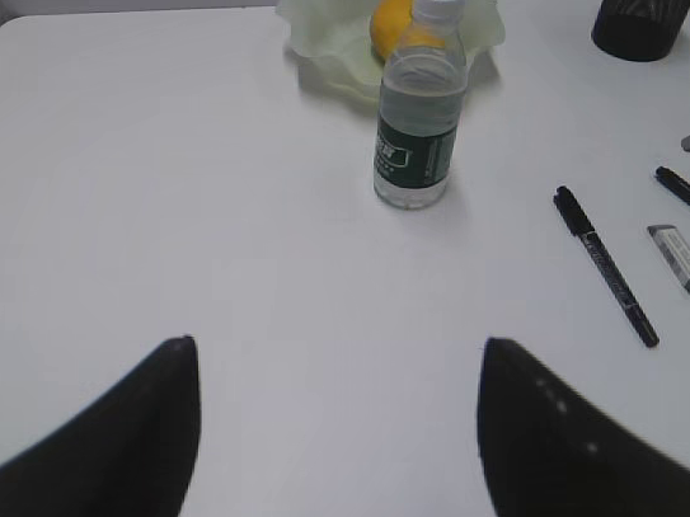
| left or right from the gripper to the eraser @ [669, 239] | right |
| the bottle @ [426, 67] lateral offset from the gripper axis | right: 60 mm |
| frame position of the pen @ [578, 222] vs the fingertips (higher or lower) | higher |
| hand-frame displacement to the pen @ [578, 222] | right: 185 mm, down: 95 mm and forward: 335 mm |
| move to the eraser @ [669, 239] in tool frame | right: 243 mm, down: 102 mm and forward: 319 mm |
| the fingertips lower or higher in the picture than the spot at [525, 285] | lower |
